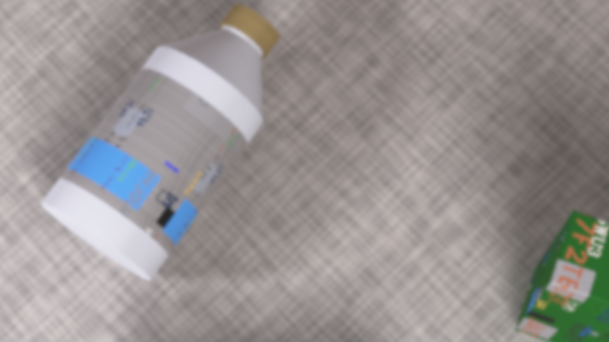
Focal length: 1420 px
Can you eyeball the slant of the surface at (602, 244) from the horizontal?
~0 degrees

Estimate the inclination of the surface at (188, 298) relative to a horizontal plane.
~0 degrees

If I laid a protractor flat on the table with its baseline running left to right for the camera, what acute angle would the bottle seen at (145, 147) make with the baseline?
~56 degrees

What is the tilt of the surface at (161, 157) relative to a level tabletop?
~17 degrees

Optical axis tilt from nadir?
~15 degrees

